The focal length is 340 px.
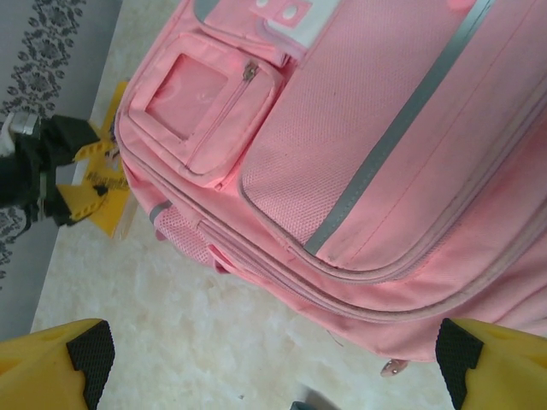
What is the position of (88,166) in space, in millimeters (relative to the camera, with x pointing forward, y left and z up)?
(479, 266, 60)

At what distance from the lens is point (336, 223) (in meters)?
0.199

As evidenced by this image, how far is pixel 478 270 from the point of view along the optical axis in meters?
0.166

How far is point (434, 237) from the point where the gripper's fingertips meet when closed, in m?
0.115

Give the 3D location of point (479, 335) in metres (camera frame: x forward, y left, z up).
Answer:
(0.077, -0.048, -0.029)

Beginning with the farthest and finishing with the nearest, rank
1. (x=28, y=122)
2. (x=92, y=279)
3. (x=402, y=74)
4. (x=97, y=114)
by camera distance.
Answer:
1. (x=97, y=114)
2. (x=92, y=279)
3. (x=28, y=122)
4. (x=402, y=74)

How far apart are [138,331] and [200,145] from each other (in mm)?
255

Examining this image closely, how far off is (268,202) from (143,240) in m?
0.263

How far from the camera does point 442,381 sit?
0.222 m

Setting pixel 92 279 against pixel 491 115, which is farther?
pixel 92 279

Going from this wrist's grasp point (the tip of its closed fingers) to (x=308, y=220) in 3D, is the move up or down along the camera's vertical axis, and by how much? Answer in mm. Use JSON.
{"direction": "up", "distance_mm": 28}

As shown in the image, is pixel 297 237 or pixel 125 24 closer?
pixel 297 237

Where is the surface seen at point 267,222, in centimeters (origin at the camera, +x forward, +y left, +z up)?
(22.6, 0.4, -0.9)

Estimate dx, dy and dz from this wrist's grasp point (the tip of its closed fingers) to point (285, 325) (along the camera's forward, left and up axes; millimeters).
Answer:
(201, -9, -67)

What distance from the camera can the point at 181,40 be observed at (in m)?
0.331

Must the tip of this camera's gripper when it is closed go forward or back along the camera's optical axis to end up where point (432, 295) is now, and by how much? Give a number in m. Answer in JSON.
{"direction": "forward", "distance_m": 0.083}

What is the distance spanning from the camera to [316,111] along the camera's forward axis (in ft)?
0.755

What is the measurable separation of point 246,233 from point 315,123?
0.092 metres

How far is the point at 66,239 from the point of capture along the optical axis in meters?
0.541

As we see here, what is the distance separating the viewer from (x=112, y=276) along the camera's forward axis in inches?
17.74

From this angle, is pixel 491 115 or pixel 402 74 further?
pixel 402 74

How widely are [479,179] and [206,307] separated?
27.8 cm

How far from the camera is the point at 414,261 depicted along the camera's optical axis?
17.6cm

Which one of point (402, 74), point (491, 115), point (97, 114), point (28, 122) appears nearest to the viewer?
point (491, 115)

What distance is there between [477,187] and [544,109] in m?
0.049

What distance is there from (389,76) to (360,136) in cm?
4.1

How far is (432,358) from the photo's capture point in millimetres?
177
